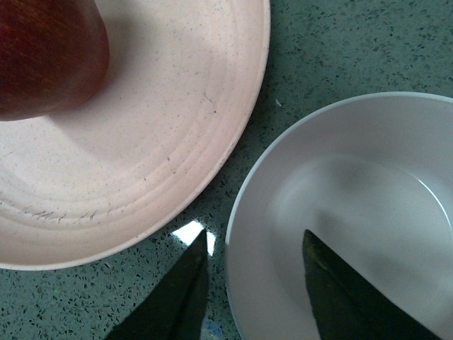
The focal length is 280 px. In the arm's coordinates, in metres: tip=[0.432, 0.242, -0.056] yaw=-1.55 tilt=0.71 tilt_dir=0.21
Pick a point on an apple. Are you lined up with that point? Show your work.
Apple: pixel (55, 54)
Going straight down, the gripper lands at: (254, 232)
Error right in the image: about -0.078 m
Error up in the image: about 0.069 m
Image right, in the arm's axes = (cos(yaw), sin(yaw)) = (cos(-1.55), sin(-1.55)) = (0.021, -1.000)
Image up, in the arm's axes = (-sin(yaw), cos(yaw)) = (1.000, 0.021)
Move = error right * image right + error up * image up = -0.078 * (0.021, -1.000) + 0.069 * (1.000, 0.021) = (0.067, 0.079) m
New position = tip + move = (0.432, 0.242) + (0.067, 0.079) = (0.499, 0.321) m
Length of the move = sqrt(0.067^2 + 0.079^2) = 0.104 m
Lined up (within 0.02 m)? 0.104 >= 0.02, so no
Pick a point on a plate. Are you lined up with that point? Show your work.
Plate: pixel (95, 176)
Going straight down, the gripper lands at: (254, 232)
Error right in the image: about -0.089 m
Error up in the image: about 0.028 m
Image right, in the arm's axes = (cos(yaw), sin(yaw)) = (cos(-1.55), sin(-1.55)) = (0.021, -1.000)
Image up, in the arm's axes = (-sin(yaw), cos(yaw)) = (1.000, 0.021)
Move = error right * image right + error up * image up = -0.089 * (0.021, -1.000) + 0.028 * (1.000, 0.021) = (0.026, 0.090) m
New position = tip + move = (0.432, 0.242) + (0.026, 0.090) = (0.458, 0.332) m
Length of the move = sqrt(0.026^2 + 0.090^2) = 0.094 m
Lined up (within 0.02 m)? 0.094 >= 0.02, so no
